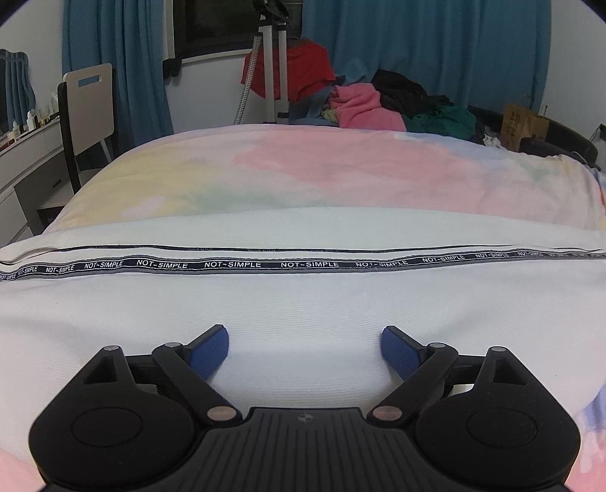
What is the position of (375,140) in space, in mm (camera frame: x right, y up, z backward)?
(130, 224, -471)

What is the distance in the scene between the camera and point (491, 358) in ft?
0.258

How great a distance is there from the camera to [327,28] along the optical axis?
1083 mm

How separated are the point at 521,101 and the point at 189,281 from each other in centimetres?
216.2

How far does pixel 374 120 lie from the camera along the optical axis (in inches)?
43.07

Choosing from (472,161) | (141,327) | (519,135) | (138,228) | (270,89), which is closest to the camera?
(141,327)

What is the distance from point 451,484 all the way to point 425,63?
1.789 meters

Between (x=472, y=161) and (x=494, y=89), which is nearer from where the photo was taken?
(x=472, y=161)

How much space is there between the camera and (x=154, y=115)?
1302mm

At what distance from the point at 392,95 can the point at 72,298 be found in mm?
1419

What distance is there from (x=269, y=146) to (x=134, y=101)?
4.660 feet

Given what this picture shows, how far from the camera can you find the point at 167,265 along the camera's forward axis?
0.652 ft

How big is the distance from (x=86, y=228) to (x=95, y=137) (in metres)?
1.086

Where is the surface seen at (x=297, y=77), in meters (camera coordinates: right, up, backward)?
(-0.031, 0.806, -1.039)

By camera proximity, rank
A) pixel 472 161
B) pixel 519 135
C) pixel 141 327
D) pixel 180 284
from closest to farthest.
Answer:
pixel 141 327
pixel 180 284
pixel 472 161
pixel 519 135

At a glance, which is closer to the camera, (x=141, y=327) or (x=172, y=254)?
(x=141, y=327)

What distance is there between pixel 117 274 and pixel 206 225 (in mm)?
88

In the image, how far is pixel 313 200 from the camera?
12.99 inches

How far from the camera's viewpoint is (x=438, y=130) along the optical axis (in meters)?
1.003

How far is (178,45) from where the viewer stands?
1.201 metres

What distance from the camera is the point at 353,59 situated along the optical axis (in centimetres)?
120.7

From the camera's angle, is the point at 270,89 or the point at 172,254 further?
the point at 270,89

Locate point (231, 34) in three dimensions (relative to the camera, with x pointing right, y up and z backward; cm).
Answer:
(-42.3, 132.6, -120.0)
